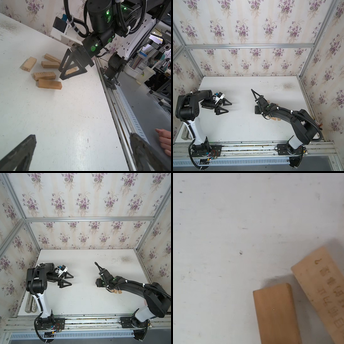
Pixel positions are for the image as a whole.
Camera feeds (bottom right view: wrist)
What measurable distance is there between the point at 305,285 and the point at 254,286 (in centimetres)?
3.9

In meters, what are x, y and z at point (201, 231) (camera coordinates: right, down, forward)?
(-0.046, -0.019, 0.177)

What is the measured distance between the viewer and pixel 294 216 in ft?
0.513

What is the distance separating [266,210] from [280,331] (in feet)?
0.273

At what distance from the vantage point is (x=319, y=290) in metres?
0.127

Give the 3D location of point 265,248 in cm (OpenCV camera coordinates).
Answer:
(0.5, -0.6, 15.7)

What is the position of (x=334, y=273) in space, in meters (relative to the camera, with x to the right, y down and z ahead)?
(0.045, 0.009, 0.127)

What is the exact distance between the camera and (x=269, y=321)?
0.132 m

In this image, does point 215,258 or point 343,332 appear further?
point 215,258

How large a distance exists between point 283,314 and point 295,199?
3.05 inches

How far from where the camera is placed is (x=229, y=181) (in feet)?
0.581

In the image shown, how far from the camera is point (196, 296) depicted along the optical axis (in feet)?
0.546

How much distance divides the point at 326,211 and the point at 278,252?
1.63 inches

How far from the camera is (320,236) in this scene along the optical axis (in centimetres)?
14.8

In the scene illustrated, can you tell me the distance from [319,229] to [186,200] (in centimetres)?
11.2

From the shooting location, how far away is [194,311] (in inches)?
6.48

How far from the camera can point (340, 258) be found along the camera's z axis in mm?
141

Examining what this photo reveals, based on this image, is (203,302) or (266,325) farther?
(203,302)

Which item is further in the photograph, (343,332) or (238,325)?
(238,325)

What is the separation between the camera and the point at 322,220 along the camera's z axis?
0.150 meters
